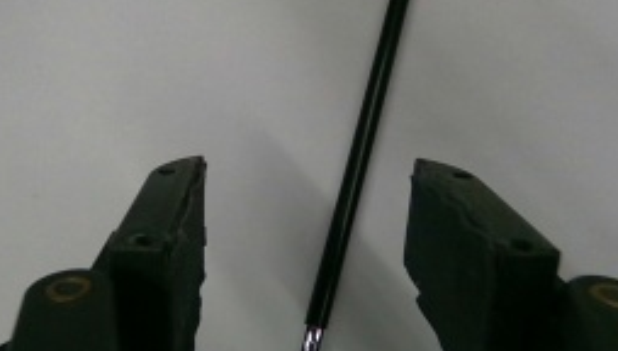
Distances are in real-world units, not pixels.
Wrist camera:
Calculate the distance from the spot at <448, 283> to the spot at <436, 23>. 9.3 cm
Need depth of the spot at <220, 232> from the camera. 14.1 cm
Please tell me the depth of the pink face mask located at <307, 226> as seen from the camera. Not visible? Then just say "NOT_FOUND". NOT_FOUND
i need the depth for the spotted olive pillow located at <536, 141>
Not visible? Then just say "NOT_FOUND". NOT_FOUND
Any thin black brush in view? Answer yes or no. yes
